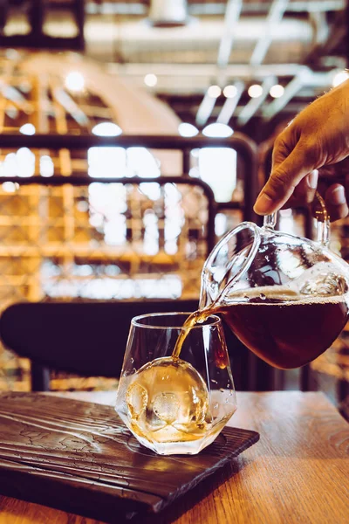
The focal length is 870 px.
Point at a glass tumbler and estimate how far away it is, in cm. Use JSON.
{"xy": [174, 384], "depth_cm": 58.6}
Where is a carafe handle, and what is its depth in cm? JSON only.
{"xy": [316, 214], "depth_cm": 70.6}
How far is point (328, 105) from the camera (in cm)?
68.1
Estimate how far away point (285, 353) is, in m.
0.63
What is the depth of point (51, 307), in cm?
99.7
